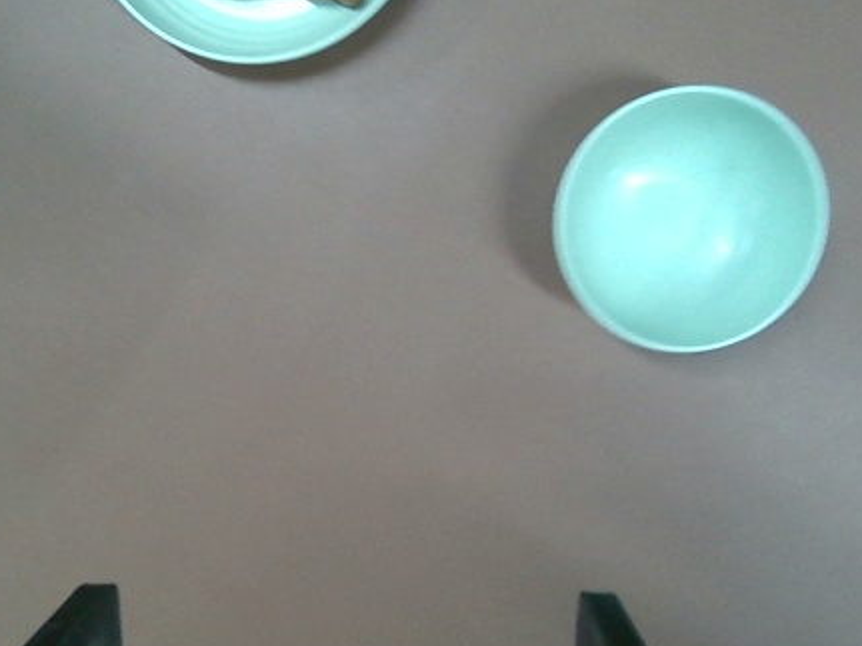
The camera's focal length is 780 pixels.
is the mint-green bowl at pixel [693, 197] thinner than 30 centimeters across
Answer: yep
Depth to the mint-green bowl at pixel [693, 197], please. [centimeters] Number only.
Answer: 44.2
